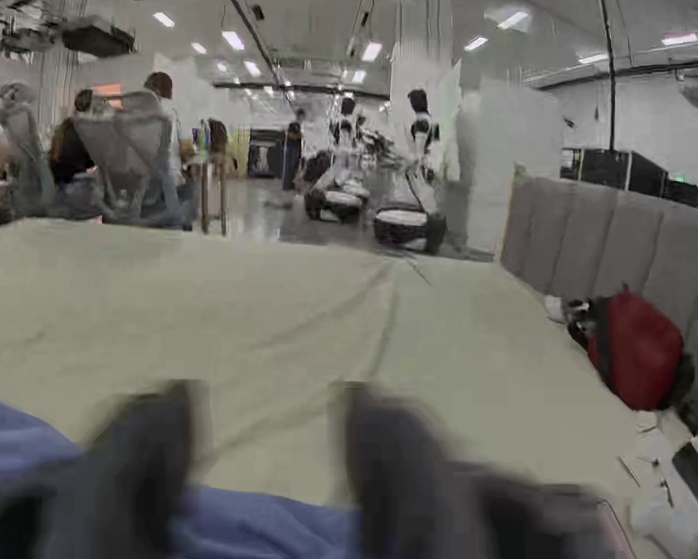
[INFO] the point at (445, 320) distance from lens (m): 0.7
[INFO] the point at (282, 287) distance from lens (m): 0.7
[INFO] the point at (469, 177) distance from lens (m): 3.1
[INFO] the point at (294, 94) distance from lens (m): 7.0
